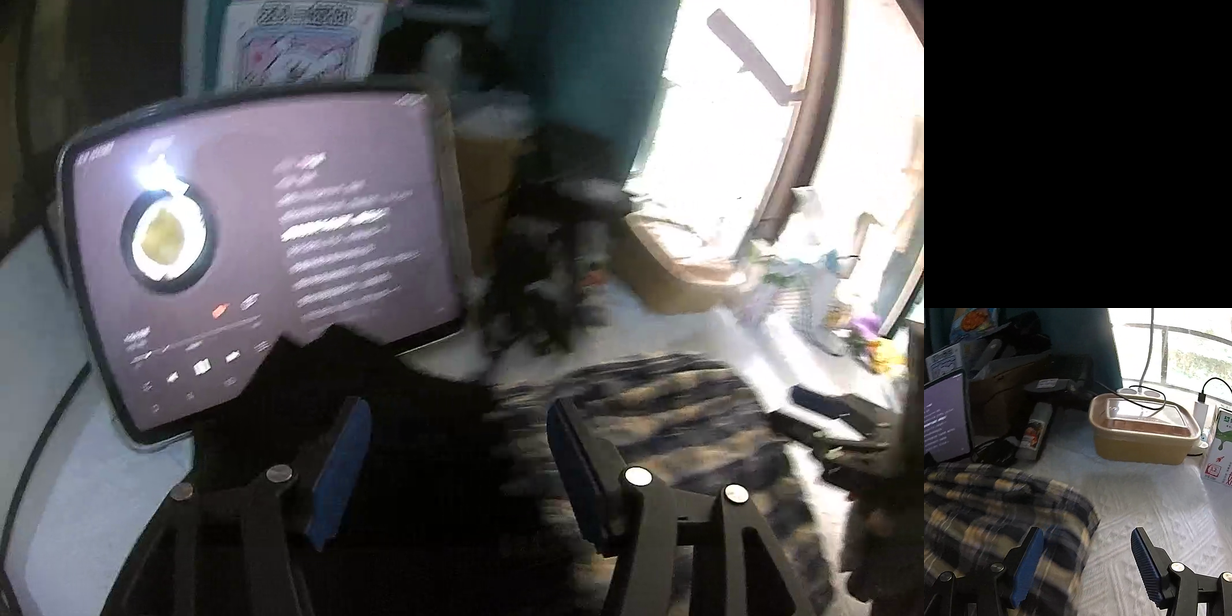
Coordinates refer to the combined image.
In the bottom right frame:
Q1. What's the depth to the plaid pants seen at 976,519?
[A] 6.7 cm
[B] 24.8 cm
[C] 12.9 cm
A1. [C] 12.9 cm

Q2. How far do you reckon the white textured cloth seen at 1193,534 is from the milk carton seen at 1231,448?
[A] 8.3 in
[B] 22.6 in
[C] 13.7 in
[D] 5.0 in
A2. [D] 5.0 in

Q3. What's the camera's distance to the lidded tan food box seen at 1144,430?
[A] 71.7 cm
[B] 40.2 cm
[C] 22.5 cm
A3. [C] 22.5 cm

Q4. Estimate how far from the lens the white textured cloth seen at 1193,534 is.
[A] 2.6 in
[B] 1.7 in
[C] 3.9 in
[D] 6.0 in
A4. [D] 6.0 in

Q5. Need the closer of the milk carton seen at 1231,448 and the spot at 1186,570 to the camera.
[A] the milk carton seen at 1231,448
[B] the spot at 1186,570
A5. [B] the spot at 1186,570

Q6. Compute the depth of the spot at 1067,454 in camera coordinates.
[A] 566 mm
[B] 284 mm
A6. [B] 284 mm

